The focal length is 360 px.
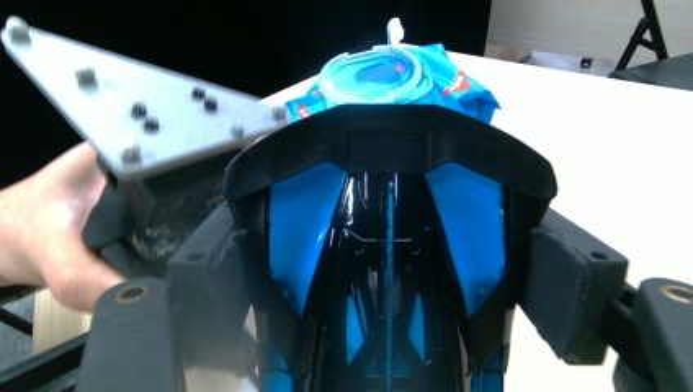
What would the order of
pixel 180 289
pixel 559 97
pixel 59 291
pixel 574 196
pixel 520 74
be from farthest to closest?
1. pixel 520 74
2. pixel 559 97
3. pixel 574 196
4. pixel 59 291
5. pixel 180 289

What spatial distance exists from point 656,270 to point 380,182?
23.2cm

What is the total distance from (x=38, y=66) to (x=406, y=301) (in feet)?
0.431

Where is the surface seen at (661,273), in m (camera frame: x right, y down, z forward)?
(0.190, 0.047, 0.212)

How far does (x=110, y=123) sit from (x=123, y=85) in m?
0.016

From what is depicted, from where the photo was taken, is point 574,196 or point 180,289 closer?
point 180,289

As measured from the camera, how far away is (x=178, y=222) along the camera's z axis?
150mm

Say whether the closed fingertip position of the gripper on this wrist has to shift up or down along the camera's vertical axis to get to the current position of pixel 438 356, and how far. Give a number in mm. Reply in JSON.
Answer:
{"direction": "down", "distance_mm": 31}

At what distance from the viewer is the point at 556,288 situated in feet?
0.236

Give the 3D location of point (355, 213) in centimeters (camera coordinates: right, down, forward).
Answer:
(0.2, 0.4, 8.2)

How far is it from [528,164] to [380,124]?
0.032 metres

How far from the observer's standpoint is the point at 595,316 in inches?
2.64

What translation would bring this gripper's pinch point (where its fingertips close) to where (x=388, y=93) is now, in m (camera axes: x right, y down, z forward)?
(0.032, -0.104, 0.230)

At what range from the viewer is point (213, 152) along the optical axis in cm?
12.9

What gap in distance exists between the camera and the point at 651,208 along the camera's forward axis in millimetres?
251

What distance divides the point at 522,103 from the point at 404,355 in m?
0.391

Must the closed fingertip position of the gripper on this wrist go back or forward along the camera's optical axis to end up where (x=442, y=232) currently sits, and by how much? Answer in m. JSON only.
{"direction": "back", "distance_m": 0.034}

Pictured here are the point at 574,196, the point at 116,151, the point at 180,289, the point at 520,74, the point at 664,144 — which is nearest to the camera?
the point at 180,289

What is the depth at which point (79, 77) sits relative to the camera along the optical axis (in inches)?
4.43

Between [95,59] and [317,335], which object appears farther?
[95,59]

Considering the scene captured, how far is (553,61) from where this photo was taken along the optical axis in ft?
6.107

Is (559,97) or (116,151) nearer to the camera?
(116,151)

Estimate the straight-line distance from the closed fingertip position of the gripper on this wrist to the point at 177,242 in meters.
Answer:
0.087

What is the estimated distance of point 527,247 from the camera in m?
0.079

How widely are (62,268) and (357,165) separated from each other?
0.131m

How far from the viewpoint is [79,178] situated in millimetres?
161

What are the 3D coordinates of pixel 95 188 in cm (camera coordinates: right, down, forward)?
(-11.4, -0.3, 16.1)
